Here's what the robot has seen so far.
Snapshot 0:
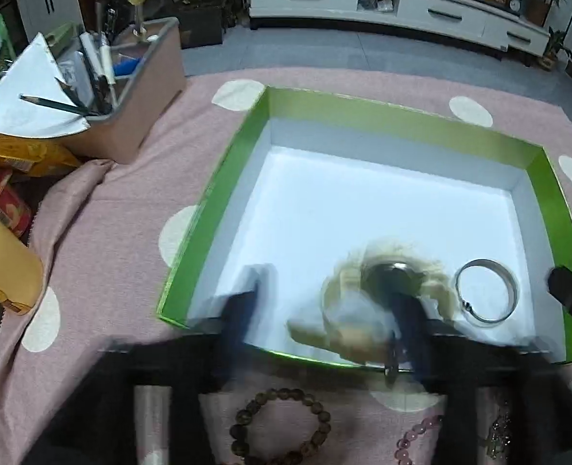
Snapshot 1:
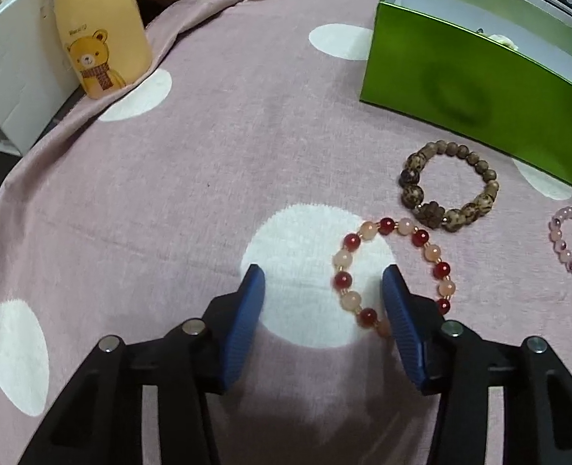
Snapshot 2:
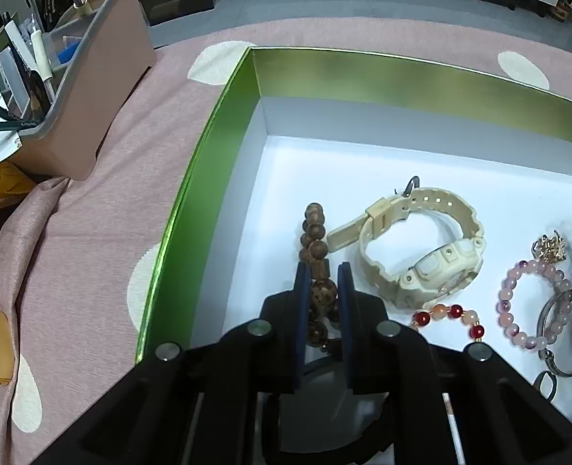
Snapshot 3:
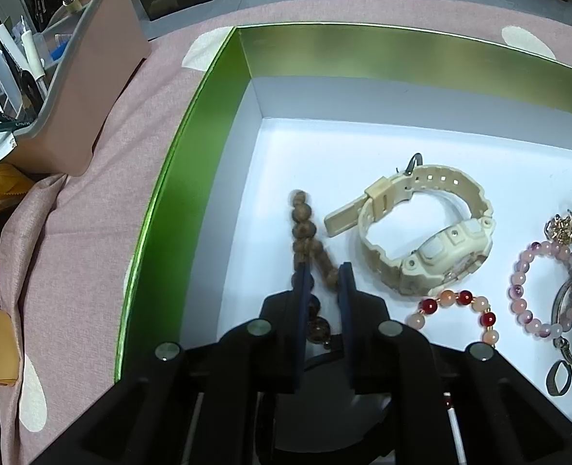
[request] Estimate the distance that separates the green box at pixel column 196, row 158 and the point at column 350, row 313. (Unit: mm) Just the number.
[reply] 80
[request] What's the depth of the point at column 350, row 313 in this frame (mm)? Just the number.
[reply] 89
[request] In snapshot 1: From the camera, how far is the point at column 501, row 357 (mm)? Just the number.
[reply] 65
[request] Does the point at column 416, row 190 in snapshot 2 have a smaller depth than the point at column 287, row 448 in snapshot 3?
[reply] no
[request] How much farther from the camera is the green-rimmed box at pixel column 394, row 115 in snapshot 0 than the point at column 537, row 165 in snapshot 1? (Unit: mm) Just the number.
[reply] 74
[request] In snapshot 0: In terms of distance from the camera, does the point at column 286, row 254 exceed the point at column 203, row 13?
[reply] no
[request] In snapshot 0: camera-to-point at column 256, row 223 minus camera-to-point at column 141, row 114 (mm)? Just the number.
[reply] -41
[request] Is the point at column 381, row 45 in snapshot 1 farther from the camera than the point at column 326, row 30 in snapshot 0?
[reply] no
